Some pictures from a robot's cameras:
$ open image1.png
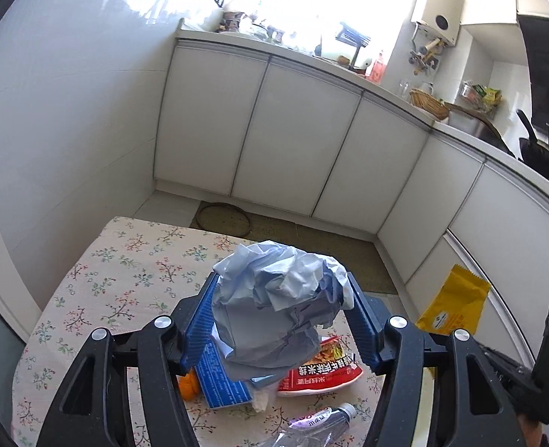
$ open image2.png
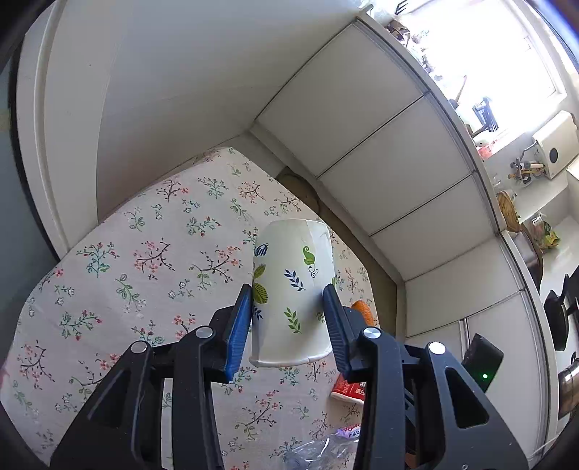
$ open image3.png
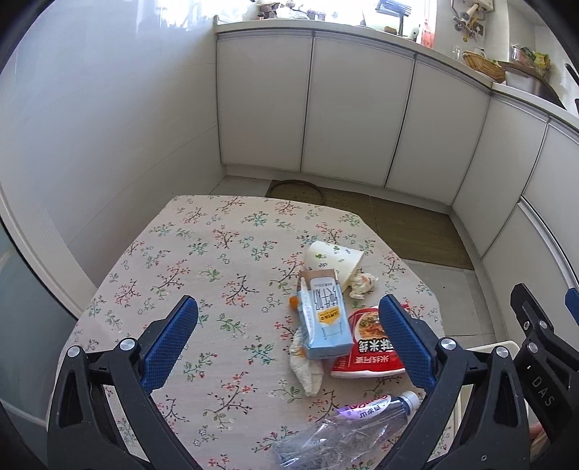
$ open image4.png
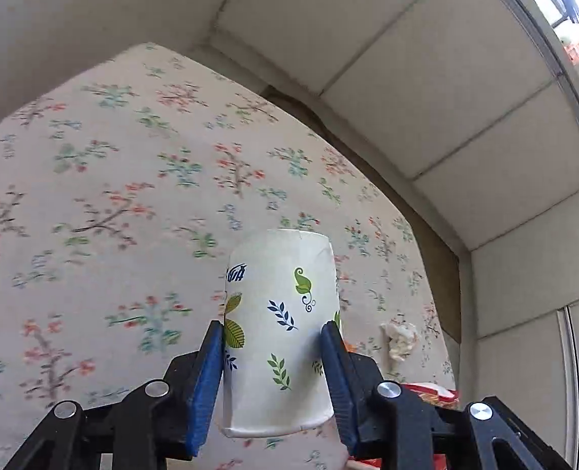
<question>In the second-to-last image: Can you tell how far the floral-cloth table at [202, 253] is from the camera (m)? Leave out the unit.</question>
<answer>0.369</answer>
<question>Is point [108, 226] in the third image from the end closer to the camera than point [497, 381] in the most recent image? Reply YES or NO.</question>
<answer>YES</answer>
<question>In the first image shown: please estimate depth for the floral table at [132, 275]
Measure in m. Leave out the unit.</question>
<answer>0.363</answer>
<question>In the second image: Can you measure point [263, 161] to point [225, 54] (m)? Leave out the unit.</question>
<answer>0.621</answer>
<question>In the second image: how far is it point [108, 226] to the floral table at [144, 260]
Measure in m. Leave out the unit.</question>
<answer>0.065</answer>
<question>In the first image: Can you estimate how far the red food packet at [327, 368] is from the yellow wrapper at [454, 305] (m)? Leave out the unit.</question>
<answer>0.194</answer>
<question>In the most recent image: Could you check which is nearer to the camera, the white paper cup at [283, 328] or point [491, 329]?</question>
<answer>white paper cup at [283, 328]</answer>
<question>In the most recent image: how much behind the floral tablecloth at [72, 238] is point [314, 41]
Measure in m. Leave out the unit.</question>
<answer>0.556</answer>
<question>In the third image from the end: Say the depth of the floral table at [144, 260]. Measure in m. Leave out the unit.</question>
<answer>0.225</answer>
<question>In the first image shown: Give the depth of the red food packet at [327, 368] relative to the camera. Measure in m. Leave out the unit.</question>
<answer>0.280</answer>
